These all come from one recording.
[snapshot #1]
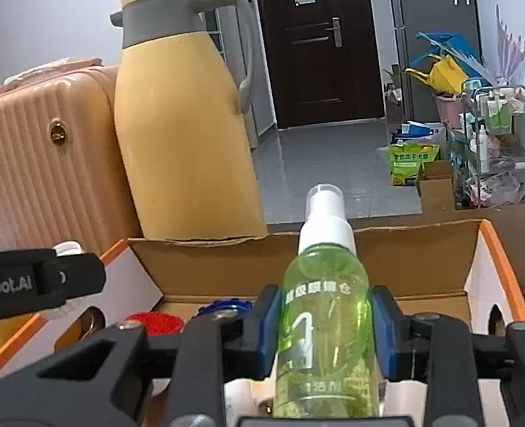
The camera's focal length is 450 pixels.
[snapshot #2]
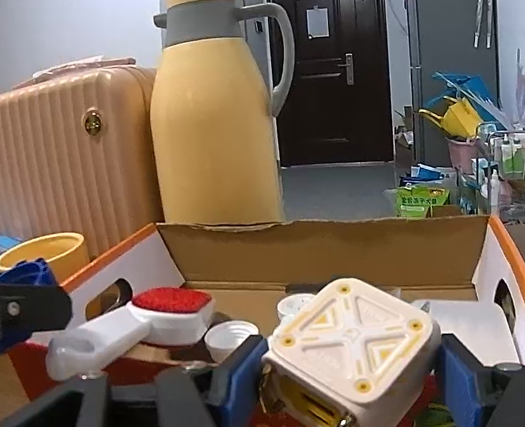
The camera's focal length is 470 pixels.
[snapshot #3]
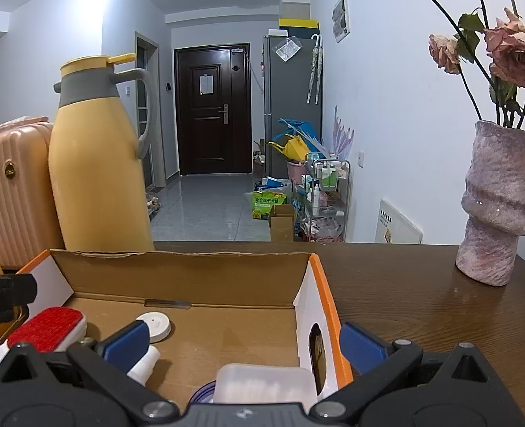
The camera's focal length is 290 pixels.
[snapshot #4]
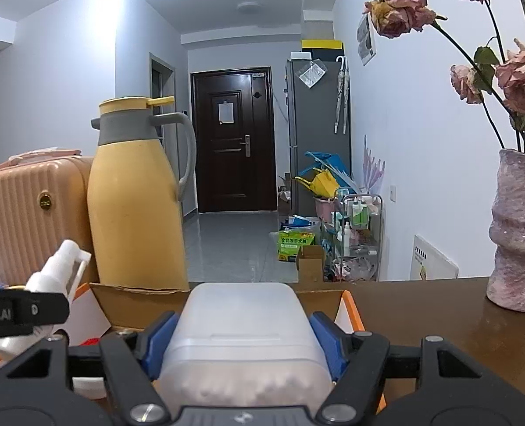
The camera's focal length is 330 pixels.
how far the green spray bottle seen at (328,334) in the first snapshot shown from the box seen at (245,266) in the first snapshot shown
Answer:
I get 28 centimetres.
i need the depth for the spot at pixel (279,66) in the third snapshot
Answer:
259 centimetres from the camera.
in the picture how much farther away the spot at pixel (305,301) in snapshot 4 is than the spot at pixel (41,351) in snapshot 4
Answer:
It's 29 centimetres farther away.
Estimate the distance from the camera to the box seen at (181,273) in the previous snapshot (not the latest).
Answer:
It's roughly 30 centimetres from the lens.
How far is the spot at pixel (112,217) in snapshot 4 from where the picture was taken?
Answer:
The camera is 41 centimetres from the spot at pixel (112,217) in snapshot 4.
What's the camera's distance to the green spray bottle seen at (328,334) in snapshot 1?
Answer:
Somewhere near 11 centimetres.
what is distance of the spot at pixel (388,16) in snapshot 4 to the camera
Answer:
Approximately 27 centimetres.
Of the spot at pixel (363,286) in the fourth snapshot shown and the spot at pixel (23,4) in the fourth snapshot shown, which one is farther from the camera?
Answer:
The spot at pixel (23,4) in the fourth snapshot shown, it's more distant.
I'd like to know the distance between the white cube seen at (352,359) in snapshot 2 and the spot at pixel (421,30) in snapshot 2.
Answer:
roughly 297 centimetres
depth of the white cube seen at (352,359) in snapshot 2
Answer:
12 centimetres.
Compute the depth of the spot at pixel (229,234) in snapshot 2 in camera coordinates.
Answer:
About 45 centimetres from the camera.
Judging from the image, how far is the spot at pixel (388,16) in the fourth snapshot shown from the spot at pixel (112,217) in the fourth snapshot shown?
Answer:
I'd say 41 centimetres.
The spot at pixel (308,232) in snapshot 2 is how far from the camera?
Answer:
About 43 centimetres from the camera.
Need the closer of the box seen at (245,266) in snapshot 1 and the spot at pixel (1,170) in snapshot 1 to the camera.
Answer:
The box seen at (245,266) in snapshot 1 is closer.
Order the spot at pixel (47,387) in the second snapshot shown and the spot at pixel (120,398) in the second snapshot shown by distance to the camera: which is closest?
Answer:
The spot at pixel (120,398) in the second snapshot shown sits closer.
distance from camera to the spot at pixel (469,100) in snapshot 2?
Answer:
About 237 centimetres.
